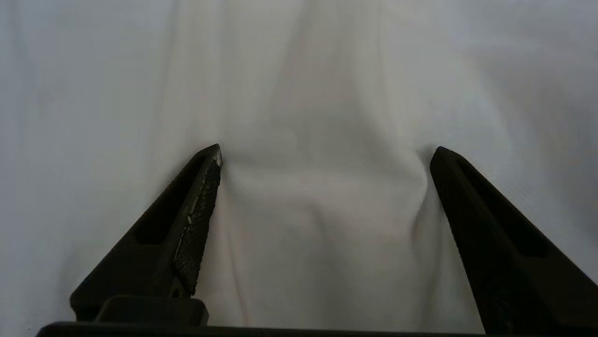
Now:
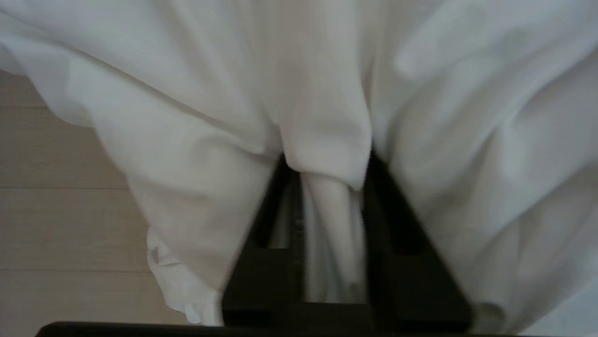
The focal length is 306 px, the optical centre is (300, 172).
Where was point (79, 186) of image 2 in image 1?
out of view
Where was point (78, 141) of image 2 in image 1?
out of view
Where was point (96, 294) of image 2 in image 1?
out of view
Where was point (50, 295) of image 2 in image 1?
out of view
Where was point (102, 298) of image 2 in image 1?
out of view
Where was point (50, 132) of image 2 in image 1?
out of view
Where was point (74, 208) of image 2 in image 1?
out of view
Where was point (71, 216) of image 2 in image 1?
out of view
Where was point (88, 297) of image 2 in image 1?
out of view
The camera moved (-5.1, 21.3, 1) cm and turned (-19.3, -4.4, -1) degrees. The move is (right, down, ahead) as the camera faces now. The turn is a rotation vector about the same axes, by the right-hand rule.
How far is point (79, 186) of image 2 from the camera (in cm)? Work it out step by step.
Same point in image 1: out of view, so can't triangulate
Estimated depth ≈ 70.9 cm
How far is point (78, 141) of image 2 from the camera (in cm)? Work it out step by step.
Same point in image 1: out of view, so can't triangulate
Estimated depth ≈ 71.3 cm
